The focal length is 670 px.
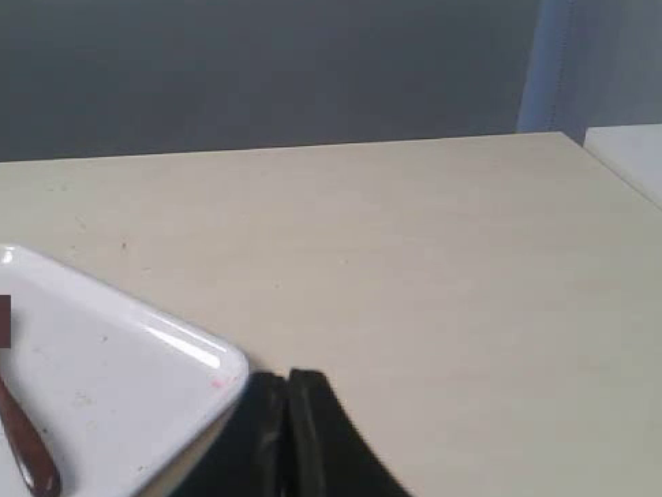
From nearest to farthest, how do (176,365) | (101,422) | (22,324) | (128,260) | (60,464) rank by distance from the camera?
(60,464) < (101,422) < (176,365) < (22,324) < (128,260)

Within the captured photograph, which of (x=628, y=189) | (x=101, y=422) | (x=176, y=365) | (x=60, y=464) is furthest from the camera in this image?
(x=628, y=189)

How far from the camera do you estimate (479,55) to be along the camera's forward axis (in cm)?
90.6

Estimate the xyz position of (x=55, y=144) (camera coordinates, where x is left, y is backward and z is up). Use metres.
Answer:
(0.348, -0.834, 0.132)

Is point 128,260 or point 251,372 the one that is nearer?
point 251,372

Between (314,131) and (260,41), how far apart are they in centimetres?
14.3

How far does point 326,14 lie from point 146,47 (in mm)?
222

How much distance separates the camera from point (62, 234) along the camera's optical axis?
0.537 metres

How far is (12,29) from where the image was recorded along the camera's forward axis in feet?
2.474

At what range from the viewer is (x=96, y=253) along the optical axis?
0.515 metres

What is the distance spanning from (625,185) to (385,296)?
0.285 m

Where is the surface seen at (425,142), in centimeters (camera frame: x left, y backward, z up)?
(-9.7, -70.2, 11.0)

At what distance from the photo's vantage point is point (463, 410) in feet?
1.257

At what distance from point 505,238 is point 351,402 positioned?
0.223m

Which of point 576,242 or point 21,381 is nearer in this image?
point 21,381

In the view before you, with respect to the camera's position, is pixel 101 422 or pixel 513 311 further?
pixel 513 311

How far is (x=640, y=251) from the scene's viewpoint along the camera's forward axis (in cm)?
52.7

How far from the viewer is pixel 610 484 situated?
1.129 feet

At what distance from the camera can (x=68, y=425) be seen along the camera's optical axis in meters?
0.361

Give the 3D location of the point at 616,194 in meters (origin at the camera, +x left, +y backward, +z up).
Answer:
(-0.248, -0.606, 0.047)

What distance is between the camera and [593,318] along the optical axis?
458mm

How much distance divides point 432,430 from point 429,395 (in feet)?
0.089

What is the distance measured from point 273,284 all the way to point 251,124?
443 millimetres
